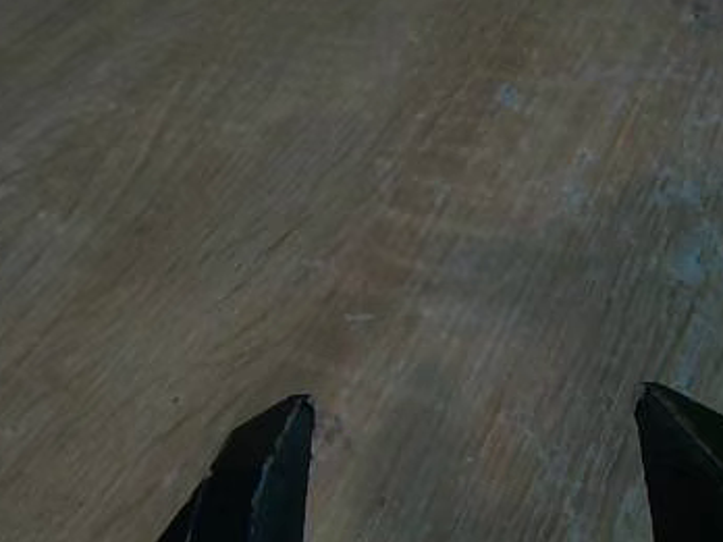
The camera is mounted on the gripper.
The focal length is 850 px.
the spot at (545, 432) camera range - 16.1 centimetres
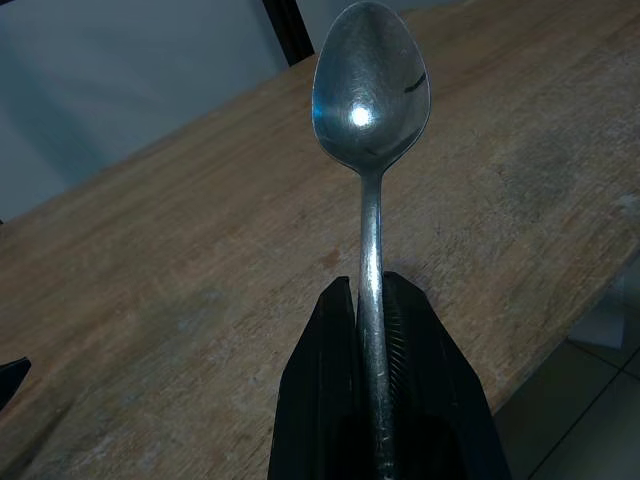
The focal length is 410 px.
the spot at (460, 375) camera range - 7.1 centimetres
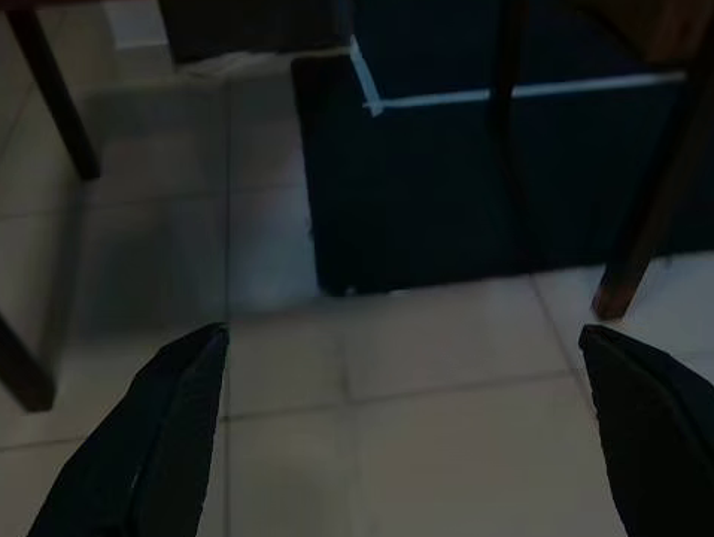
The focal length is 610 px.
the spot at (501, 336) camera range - 97.0 centimetres
